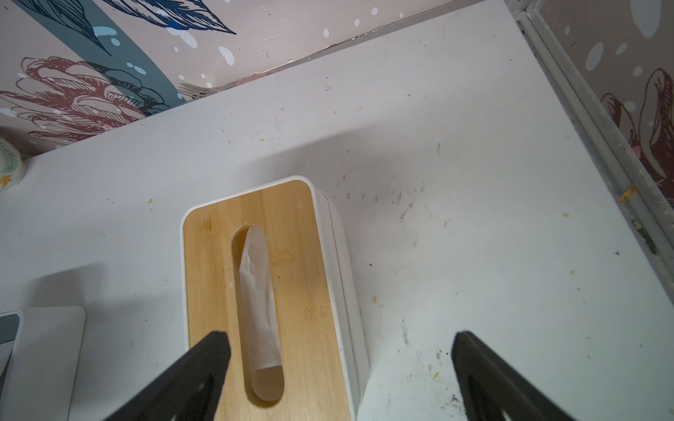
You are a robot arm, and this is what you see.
**How far ahead of the fingertips, along the approach axis, is the lid at (x=302, y=277)?**
approximately 7.0 cm

**10 cm forward along the gripper axis — would that still leave it short of the white tissue paper at (x=257, y=299)? Answer yes or no.**
no

**Do we move right or left to line up with the lid at (x=302, y=277)?**
left

**In this picture, the white tissue paper at (x=257, y=299) is left of the gripper or right?**
left

